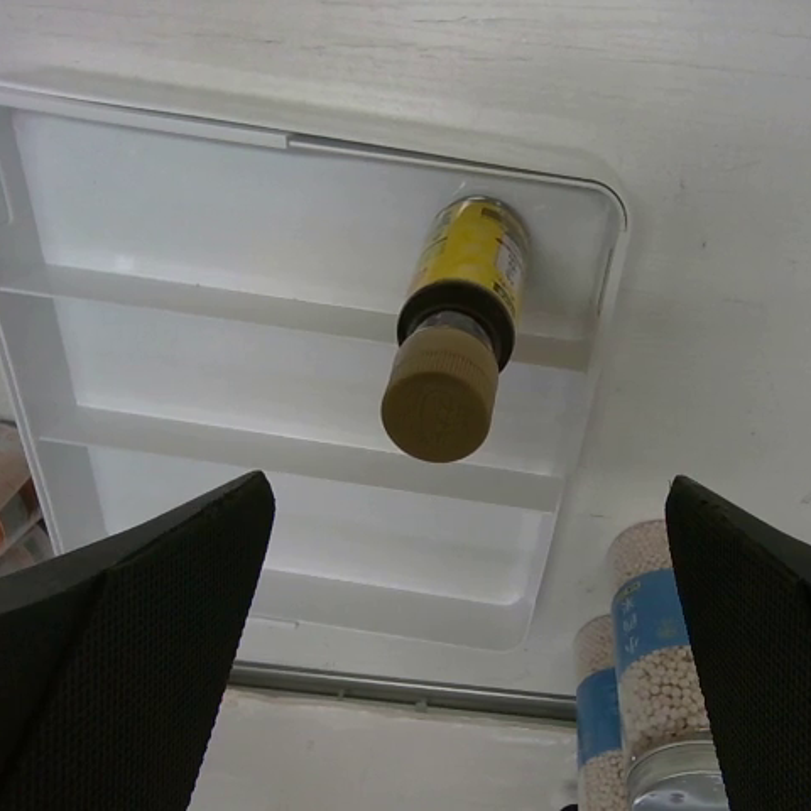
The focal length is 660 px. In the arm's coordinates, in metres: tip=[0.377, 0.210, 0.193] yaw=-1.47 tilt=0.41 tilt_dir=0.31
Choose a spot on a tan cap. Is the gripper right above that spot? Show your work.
Tan cap: at (445, 379)
Where the gripper would land: (478, 441)
Error right in the image ≈ -0.008 m
Error up in the image ≈ 0.017 m
Image right, in the arm's axes = (cos(yaw), sin(yaw)) = (cos(-1.47), sin(-1.47)) = (0.101, -0.995)
Image up, in the arm's axes = (-sin(yaw), cos(yaw)) = (0.995, 0.101)
Move = error right × image right + error up × image up = -0.008 × (0.101, -0.995) + 0.017 × (0.995, 0.101) = (0.016, 0.010) m
New position = tip + move = (0.377, 0.210) + (0.016, 0.010) = (0.393, 0.220) m
Length of the move = √(0.016² + 0.010²) = 0.019 m
Lined up (within 0.02 m)? 0.019 < 0.02, so yes
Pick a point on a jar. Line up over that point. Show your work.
Jar: at (661, 702)
Where the gripper would land: (478, 441)
Error right in the image ≈ 0.070 m
Error up in the image ≈ -0.151 m
Image right, in the arm's axes = (cos(yaw), sin(yaw)) = (cos(-1.47), sin(-1.47)) = (0.101, -0.995)
Image up, in the arm's axes = (-sin(yaw), cos(yaw)) = (0.995, 0.101)
Move = error right × image right + error up × image up = 0.070 × (0.101, -0.995) + (-0.151) × (0.995, 0.101) = (-0.143, -0.085) m
New position = tip + move = (0.377, 0.210) + (-0.143, -0.085) = (0.234, 0.125) m
Length of the move = √((-0.143)² + (-0.085)²) = 0.166 m
Lined up before the move (within 0.02 m)? 0.166 ≥ 0.02, so no
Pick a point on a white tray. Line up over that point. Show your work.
White tray: at (193, 277)
Where the gripper would land: (478, 441)
Error right in the image ≈ -0.154 m
Error up in the image ≈ -0.005 m (measured parallel to the ground, though from here the point appears above the landing spot)
Image right, in the arm's axes = (cos(yaw), sin(yaw)) = (cos(-1.47), sin(-1.47)) = (0.101, -0.995)
Image up, in the arm's axes = (-sin(yaw), cos(yaw)) = (0.995, 0.101)
Move = error right × image right + error up × image up = -0.154 × (0.101, -0.995) + (-0.005) × (0.995, 0.101) = (-0.021, 0.153) m
New position = tip + move = (0.377, 0.210) + (-0.021, 0.153) = (0.356, 0.363) m
Length of the move = √((-0.021)² + 0.153²) = 0.154 m
Lined up before the move (within 0.02 m)? 0.154 ≥ 0.02, so no
